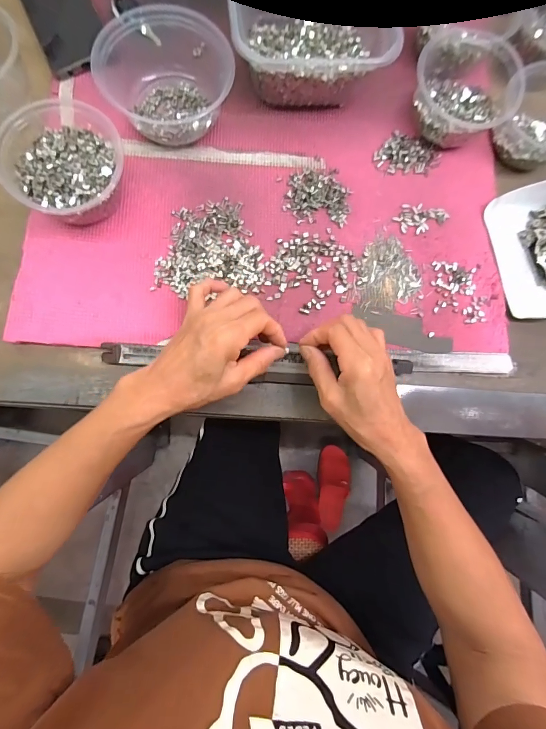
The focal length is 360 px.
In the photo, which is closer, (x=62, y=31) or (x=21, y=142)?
(x=21, y=142)

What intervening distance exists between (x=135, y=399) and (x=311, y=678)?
0.815ft

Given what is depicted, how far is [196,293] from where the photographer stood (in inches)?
12.93

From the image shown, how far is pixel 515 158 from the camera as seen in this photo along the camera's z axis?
1.402 ft

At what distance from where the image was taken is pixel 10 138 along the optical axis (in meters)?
0.330

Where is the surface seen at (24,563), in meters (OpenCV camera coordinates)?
(-0.196, 0.156, 0.280)

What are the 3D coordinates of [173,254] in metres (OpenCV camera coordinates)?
(-0.106, -0.117, 0.379)

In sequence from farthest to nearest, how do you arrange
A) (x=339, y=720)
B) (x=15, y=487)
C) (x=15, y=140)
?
(x=15, y=140)
(x=15, y=487)
(x=339, y=720)

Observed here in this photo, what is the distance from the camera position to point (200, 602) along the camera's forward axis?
0.321m

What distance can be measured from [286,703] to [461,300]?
1.292 ft

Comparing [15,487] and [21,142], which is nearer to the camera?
[15,487]

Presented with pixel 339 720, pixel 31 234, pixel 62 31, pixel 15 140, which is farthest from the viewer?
pixel 62 31

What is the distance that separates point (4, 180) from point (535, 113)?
2.068ft

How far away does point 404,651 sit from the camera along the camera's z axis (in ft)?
1.550

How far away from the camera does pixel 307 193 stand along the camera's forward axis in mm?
399

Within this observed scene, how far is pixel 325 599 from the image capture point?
1.337 feet

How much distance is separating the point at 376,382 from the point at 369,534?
371 millimetres

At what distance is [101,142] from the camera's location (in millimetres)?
356

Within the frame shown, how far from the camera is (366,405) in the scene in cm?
29.3

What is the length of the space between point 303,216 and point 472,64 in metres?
0.279

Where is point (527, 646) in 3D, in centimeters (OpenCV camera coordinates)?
(20.8, 23.1, 29.2)

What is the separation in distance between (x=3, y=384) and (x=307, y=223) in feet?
1.172

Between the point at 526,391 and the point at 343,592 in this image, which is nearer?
the point at 526,391
